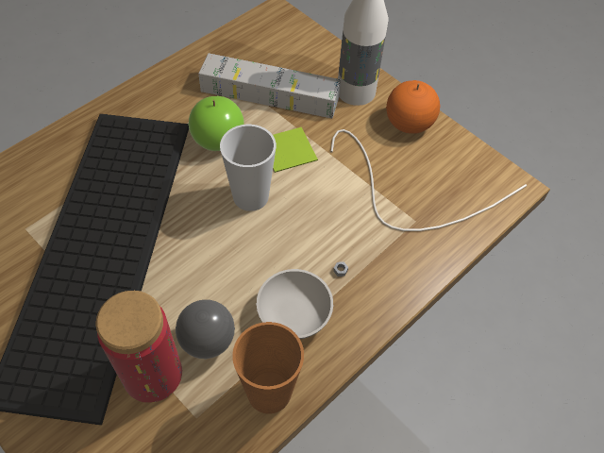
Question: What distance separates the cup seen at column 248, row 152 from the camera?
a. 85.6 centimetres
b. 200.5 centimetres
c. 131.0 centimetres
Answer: a. 85.6 centimetres

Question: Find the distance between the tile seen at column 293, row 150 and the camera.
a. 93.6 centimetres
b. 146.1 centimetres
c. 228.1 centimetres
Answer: a. 93.6 centimetres

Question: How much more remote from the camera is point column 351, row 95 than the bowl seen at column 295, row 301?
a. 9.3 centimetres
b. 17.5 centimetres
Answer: b. 17.5 centimetres

